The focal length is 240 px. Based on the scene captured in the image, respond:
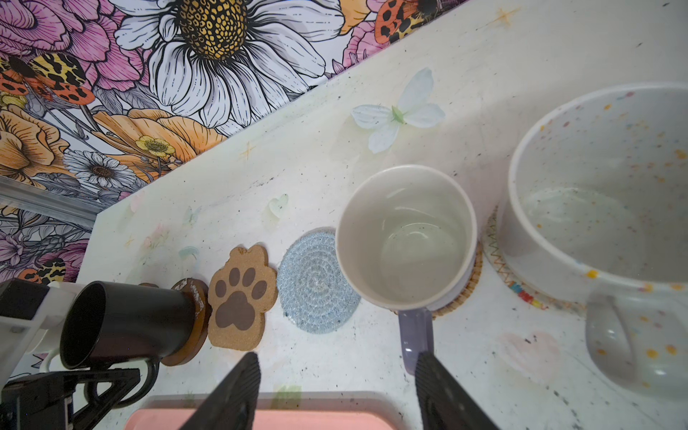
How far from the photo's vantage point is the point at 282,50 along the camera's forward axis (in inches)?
13.77

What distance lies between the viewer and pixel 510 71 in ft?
0.799

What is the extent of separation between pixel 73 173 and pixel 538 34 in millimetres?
837

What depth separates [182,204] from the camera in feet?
1.457

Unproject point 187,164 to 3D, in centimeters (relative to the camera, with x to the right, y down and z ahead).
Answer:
(-30.1, -11.3, 48.2)

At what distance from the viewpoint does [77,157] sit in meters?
0.489

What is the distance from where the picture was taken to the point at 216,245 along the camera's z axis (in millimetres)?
367

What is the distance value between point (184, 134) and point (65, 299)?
0.303m

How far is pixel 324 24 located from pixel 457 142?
0.238 m

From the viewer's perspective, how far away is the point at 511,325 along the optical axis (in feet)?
0.602

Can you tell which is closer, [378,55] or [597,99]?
[597,99]

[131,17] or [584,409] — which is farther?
[131,17]

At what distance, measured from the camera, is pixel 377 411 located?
0.675 feet

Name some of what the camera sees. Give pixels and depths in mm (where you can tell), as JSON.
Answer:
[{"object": "brown disc", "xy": [199, 316], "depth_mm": 319}, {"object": "tan woven mat", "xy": [470, 287]}]

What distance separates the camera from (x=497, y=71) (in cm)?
25.0

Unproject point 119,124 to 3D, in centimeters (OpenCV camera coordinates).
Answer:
(-39.0, -16.7, 43.1)

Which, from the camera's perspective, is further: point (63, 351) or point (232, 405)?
point (63, 351)

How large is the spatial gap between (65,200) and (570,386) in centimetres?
94.5
